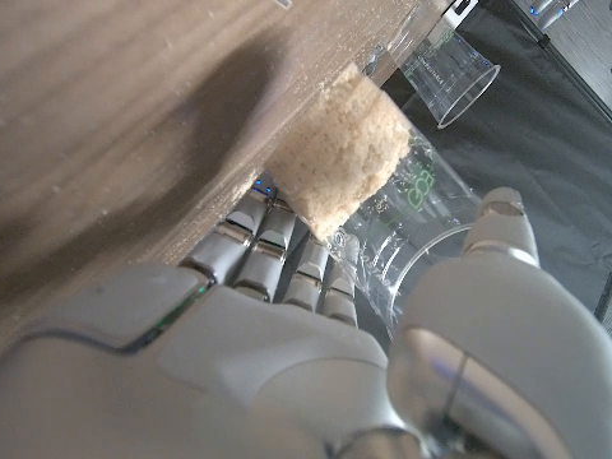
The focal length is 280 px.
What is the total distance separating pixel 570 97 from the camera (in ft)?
3.10

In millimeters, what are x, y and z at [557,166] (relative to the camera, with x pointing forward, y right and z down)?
(888, 850, -197)

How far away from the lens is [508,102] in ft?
2.81

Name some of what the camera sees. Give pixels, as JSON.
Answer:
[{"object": "larger cup", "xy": [409, 203]}]

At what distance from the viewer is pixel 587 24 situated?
131.5 cm

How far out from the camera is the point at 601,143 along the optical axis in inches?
38.19

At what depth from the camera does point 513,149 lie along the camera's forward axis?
837 mm

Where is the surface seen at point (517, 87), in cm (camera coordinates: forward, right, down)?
(87.6, 68.7, -42.7)

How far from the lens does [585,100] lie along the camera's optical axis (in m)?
0.97

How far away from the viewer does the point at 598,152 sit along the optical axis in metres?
0.96

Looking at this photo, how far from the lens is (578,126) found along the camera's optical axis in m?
0.94
